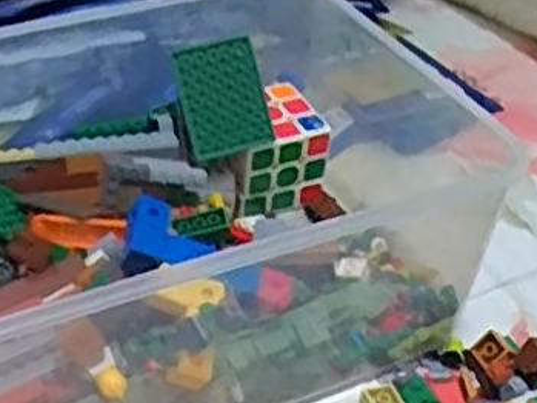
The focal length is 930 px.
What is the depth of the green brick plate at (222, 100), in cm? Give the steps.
Edges: (206, 43), (231, 156)
Actual size ≈ 6.6 cm
Size in the image = √((231 − 206)² + (156 − 43)²) = 116 px
Depth = focal length × actual size ÷ size in the image = 930 × 6.6 ÷ 116 = 52.9 cm
